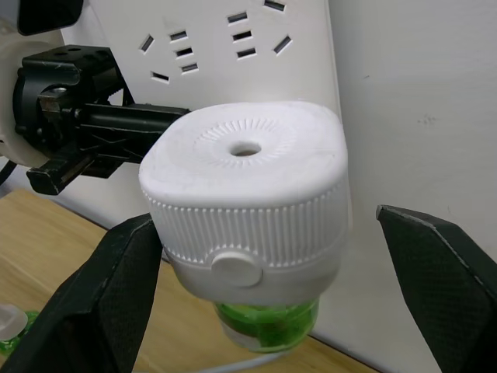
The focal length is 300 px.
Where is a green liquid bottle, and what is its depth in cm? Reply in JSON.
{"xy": [267, 324], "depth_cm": 10.1}
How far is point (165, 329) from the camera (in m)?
0.297
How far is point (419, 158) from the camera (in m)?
0.147
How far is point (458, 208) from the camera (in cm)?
15.3
